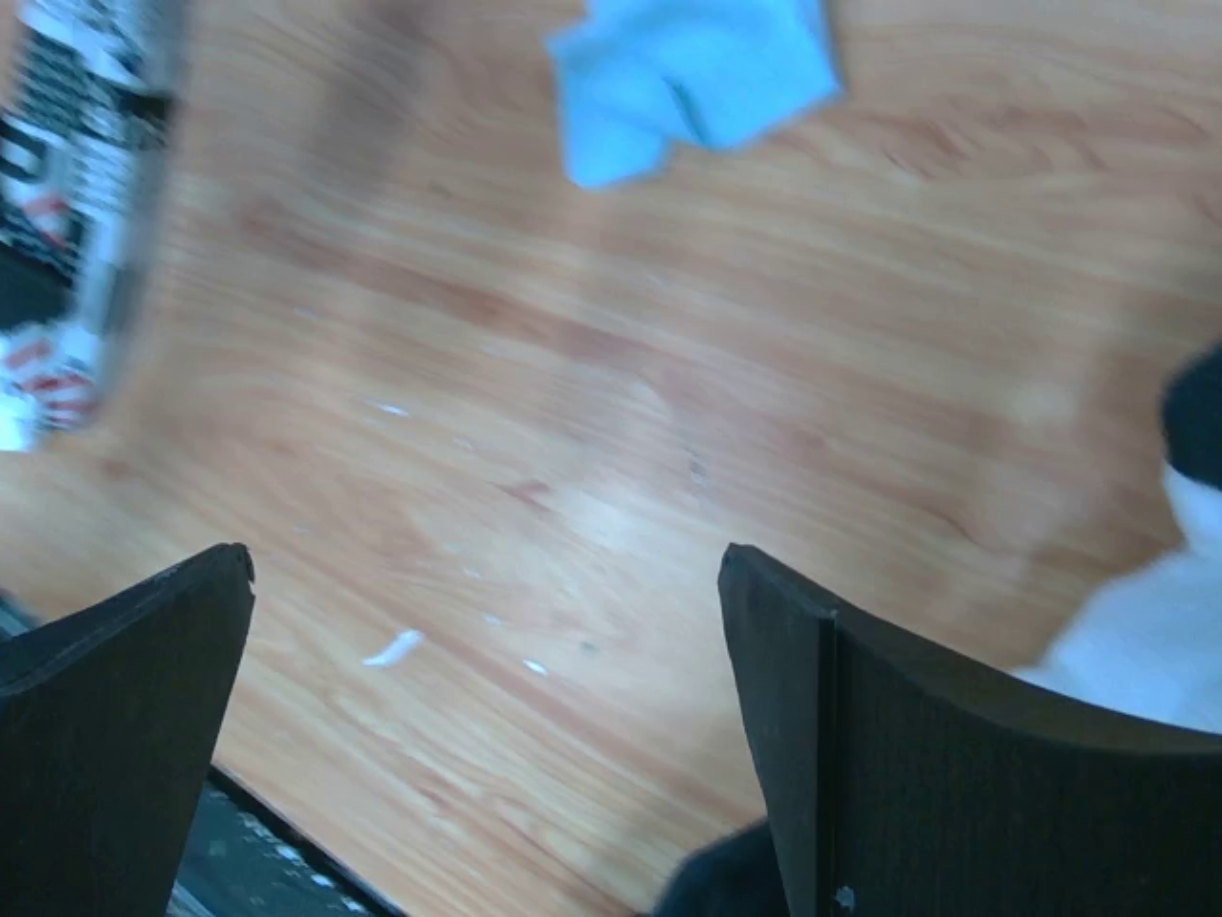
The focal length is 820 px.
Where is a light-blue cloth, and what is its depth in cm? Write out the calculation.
Location: (694, 71)
Edge pixels: (560, 101), (829, 43)
Apparent size = √((829 − 560)² + (101 − 43)²) = 275 px
Physical size ≈ 9.9 cm
Distance = focal length × physical size ÷ apparent size = 820 × 9.9 ÷ 275 = 29.5 cm
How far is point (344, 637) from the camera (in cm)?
38.1
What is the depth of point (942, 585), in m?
0.26
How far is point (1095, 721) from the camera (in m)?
0.07
